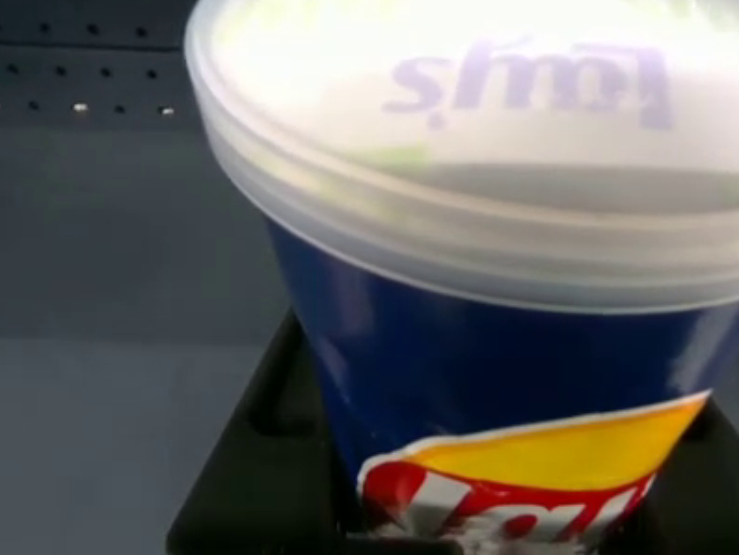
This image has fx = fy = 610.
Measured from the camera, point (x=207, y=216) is 34.2 cm away.
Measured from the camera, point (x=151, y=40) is 35.1 cm away.
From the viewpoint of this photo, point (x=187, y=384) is 27.1 cm away.
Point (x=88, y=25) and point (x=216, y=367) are 21.2 cm apart.
